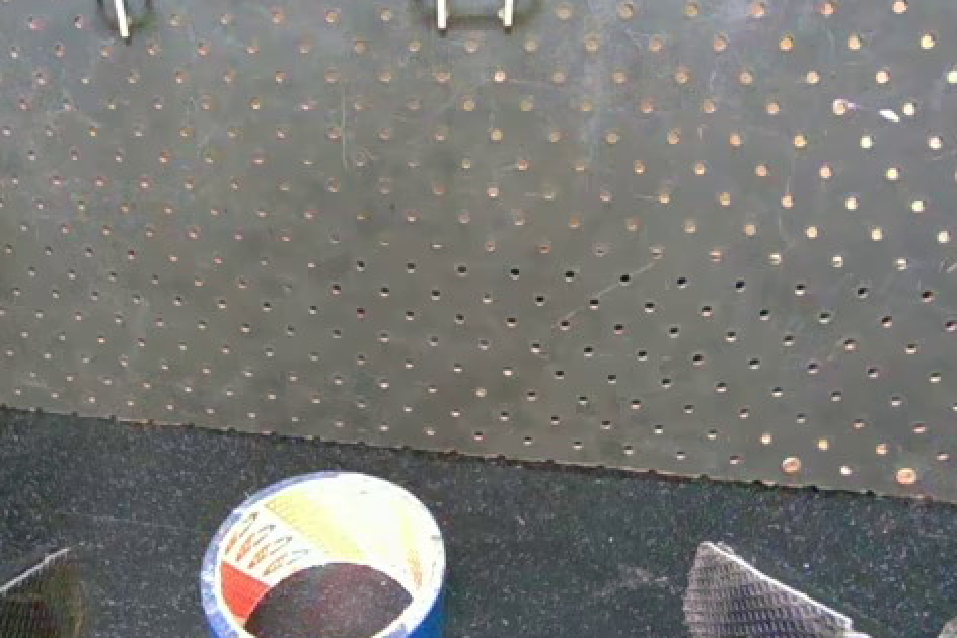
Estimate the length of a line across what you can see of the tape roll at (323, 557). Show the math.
Actual span ≈ 8.4 cm
Edges: (201, 591), (440, 591)
Span in pixels = 440 − 201 = 239 px
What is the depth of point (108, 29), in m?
0.328
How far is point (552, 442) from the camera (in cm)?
35.6
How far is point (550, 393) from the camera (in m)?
0.346
